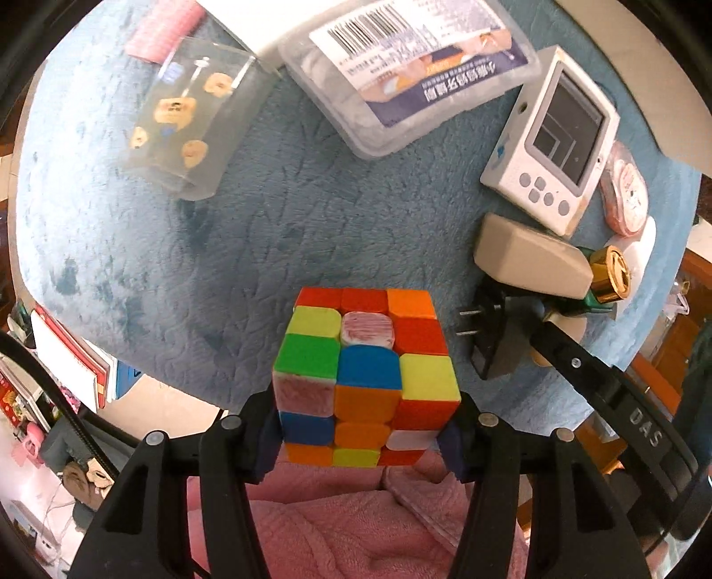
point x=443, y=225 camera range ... 11.1 centimetres
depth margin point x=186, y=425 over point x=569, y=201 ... 95.6 centimetres
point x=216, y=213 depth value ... 10.2 centimetres
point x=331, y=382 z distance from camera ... 7.2 centimetres
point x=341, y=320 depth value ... 9.4 centimetres
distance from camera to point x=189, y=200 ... 9.8 centimetres
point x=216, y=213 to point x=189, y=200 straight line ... 1.5 centimetres
